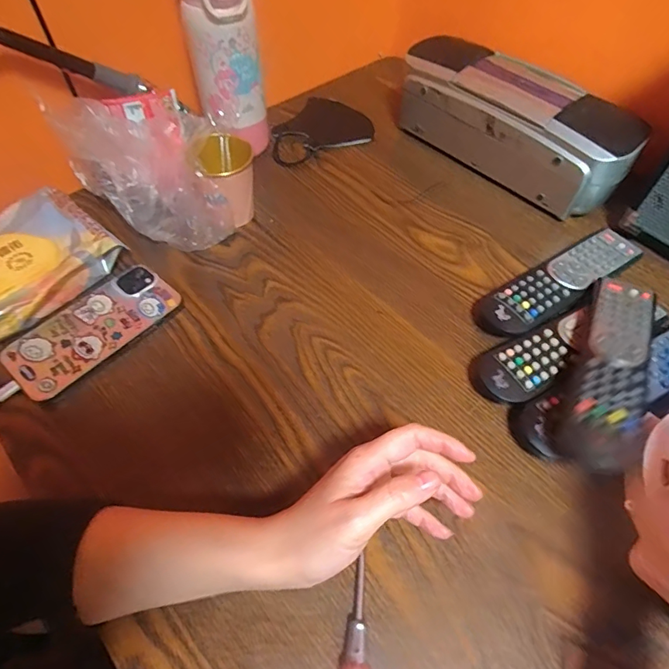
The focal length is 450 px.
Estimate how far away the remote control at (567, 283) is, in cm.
43.7
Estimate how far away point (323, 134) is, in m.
0.599
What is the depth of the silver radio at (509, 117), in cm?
53.1
